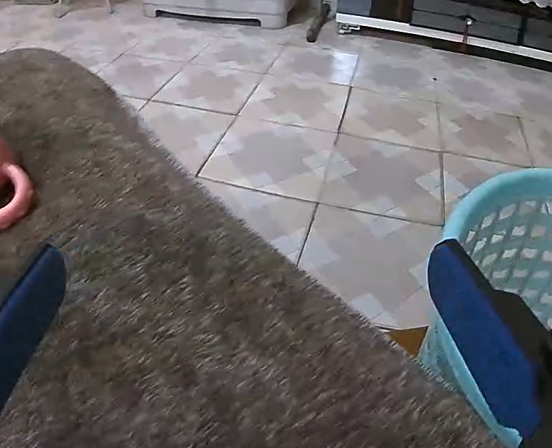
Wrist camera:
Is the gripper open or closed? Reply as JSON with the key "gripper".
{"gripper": "open"}
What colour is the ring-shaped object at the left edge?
Pink
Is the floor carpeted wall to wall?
No, the floor is tiled.
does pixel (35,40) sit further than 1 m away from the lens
yes
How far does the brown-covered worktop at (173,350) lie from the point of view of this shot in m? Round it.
approximately 0.20 m
